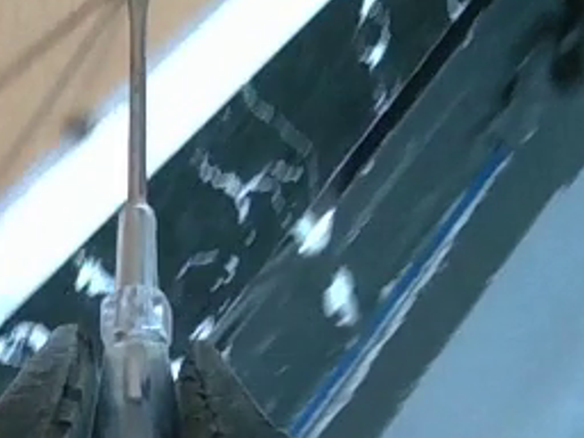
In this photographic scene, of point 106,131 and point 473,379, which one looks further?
point 473,379

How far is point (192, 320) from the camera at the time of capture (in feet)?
0.861

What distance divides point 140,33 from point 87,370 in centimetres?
7.0

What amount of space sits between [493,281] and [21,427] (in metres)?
0.333

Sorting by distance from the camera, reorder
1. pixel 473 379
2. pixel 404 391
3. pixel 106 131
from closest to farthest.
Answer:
pixel 106 131 < pixel 404 391 < pixel 473 379

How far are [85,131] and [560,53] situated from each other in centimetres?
23.8

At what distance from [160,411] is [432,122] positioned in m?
0.215

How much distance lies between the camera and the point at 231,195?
0.833ft

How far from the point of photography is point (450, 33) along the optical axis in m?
0.310

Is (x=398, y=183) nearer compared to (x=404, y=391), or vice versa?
(x=398, y=183)

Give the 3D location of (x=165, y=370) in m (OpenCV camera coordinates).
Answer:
(-0.017, 0.020, 0.128)

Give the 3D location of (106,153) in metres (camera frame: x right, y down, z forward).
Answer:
(-0.035, -0.012, 0.181)

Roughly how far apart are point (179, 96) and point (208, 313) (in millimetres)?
91

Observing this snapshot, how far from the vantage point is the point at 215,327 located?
0.275m

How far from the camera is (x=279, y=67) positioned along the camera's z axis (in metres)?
0.249

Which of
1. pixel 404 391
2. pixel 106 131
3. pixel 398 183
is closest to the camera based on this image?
pixel 106 131

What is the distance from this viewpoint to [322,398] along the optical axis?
0.340m

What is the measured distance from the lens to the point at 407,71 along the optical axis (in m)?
0.298

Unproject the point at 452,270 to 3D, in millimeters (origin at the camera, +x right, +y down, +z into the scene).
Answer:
(58, 19, 376)

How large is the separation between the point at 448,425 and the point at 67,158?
302mm

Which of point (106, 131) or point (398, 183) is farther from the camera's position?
point (398, 183)

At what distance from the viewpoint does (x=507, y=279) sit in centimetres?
42.4

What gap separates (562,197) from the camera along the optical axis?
0.432m
